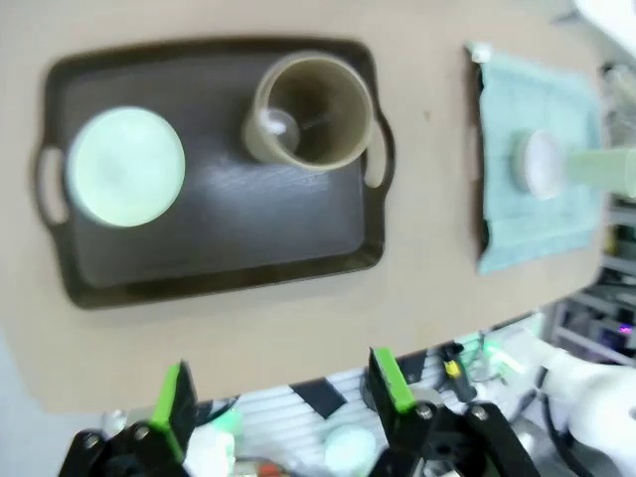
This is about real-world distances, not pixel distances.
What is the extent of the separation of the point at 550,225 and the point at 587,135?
0.248m

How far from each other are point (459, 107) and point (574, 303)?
8.375 ft

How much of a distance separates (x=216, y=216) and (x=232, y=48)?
0.193 meters

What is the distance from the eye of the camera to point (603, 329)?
7.564ft

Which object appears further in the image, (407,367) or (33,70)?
(407,367)

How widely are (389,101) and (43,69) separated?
438mm

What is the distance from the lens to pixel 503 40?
0.486 meters

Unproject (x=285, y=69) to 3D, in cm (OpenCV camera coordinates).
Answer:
(-1.7, -12.6, 23.6)

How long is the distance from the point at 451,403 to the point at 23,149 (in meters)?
0.990

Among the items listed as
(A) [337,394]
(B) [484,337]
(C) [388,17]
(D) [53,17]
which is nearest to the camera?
(D) [53,17]

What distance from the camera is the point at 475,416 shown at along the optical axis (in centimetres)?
9.0

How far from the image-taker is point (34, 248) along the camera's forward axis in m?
0.336

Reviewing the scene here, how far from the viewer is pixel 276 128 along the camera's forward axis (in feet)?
1.311

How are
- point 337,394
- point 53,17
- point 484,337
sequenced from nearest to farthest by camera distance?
point 53,17 < point 337,394 < point 484,337

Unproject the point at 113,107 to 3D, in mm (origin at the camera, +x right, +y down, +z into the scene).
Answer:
(-216, -152, 337)

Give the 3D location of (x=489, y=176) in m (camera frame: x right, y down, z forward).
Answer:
(0.276, -0.107, 0.502)

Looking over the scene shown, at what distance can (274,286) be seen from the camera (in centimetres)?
44.0

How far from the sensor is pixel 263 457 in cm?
65.6

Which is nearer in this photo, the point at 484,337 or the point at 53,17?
the point at 53,17

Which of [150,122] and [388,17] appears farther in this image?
[388,17]

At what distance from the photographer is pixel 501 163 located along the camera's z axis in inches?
20.11

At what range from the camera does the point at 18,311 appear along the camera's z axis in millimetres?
338

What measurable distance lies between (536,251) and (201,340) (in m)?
0.598
